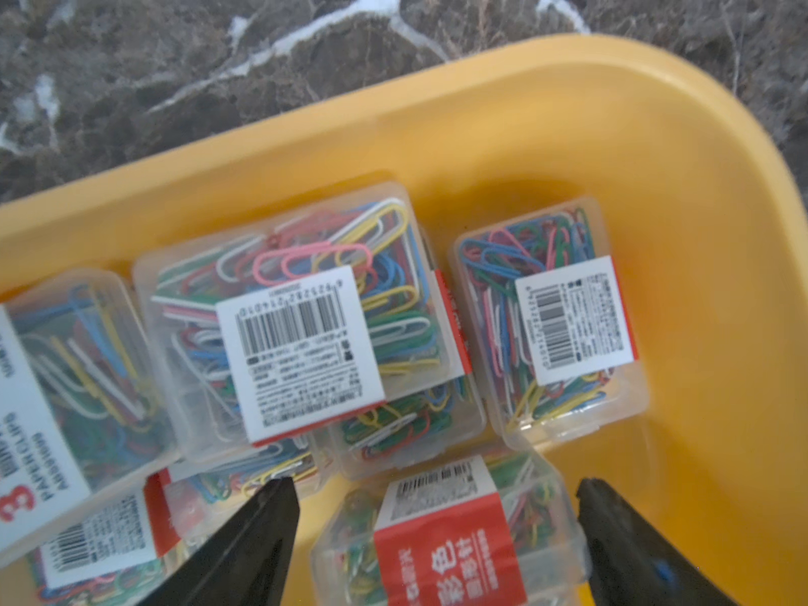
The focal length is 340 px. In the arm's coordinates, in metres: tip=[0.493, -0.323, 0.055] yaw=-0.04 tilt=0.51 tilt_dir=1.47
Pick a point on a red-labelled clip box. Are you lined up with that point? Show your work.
Red-labelled clip box: pixel (453, 540)
Where the gripper would land: (435, 494)
Offset right in the image ≈ 0.003 m
Offset up in the image ≈ 0.004 m
Image right, in the arm's axes = (cos(yaw), sin(yaw)) = (cos(-0.04), sin(-0.04)) = (0.999, -0.040)
Image up, in the arm's axes = (-sin(yaw), cos(yaw)) = (0.040, 0.999)
Move = offset right × image right + offset up × image up = 0.003 × (0.999, -0.040) + 0.004 × (0.040, 0.999) = (0.003, 0.004) m
Target = tip + move = (0.493, -0.323) + (0.003, 0.004) = (0.496, -0.319) m
Distance to move = √(0.003² + 0.004²) = 0.005 m
Lined up (within 0.02 m)? 0.005 < 0.02, so yes
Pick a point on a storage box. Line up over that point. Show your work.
Storage box: pixel (742, 315)
Where the gripper would land: (435, 494)
Offset right in the image ≈ 0.077 m
Offset up in the image ≈ 0.046 m
Image right, in the arm's axes = (cos(yaw), sin(yaw)) = (cos(-0.04), sin(-0.04)) = (0.999, -0.040)
Image up, in the arm's axes = (-sin(yaw), cos(yaw)) = (0.040, 0.999)
Move = offset right × image right + offset up × image up = 0.077 × (0.999, -0.040) + 0.046 × (0.040, 0.999) = (0.079, 0.043) m
Target = tip + move = (0.493, -0.323) + (0.079, 0.043) = (0.572, -0.280) m
Distance to move = √(0.079² + 0.043²) = 0.090 m
Lined up to begin with (within 0.02 m)? 0.090 ≥ 0.02, so no
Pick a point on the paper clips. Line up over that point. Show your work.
Paper clips: pixel (311, 336)
Where the gripper would land: (435, 494)
Offset right in the image ≈ -0.029 m
Offset up in the image ≈ 0.043 m
Image right, in the arm's axes = (cos(yaw), sin(yaw)) = (cos(-0.04), sin(-0.04)) = (0.999, -0.040)
Image up, in the arm's axes = (-sin(yaw), cos(yaw)) = (0.040, 0.999)
Move = offset right × image right + offset up × image up = -0.029 × (0.999, -0.040) + 0.043 × (0.040, 0.999) = (-0.027, 0.044) m
Target = tip + move = (0.493, -0.323) + (-0.027, 0.044) = (0.466, -0.279) m
Distance to move = √((-0.027)² + 0.044²) = 0.052 m
Lined up to begin with (within 0.02 m)? 0.052 ≥ 0.02, so no
